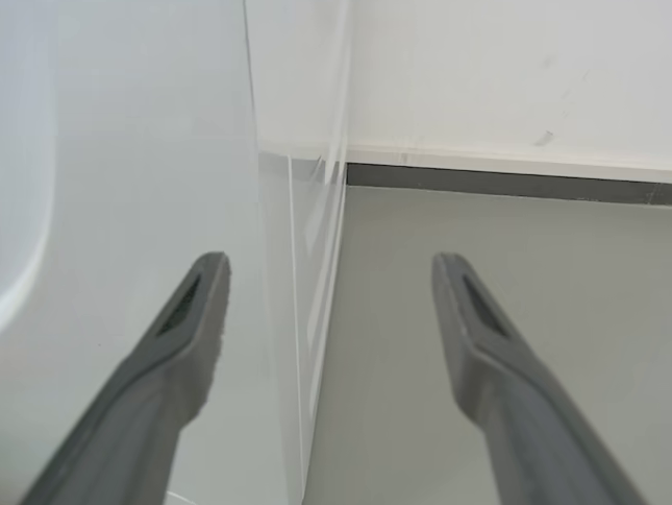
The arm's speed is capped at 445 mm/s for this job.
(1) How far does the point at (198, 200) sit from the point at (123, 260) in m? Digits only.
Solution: 0.050
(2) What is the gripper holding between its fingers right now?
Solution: Nothing, it looks empty.
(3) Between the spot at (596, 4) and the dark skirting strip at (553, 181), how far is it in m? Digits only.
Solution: 0.268
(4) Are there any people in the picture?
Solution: No, none visible.
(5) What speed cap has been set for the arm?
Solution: 445 mm/s
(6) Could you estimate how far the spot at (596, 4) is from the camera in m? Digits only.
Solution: 0.667
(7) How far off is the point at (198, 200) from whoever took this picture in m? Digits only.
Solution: 0.188
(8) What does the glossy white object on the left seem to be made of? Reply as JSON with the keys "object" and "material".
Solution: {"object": "glossy white object on the left", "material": "smooth plastic, by the look of it"}
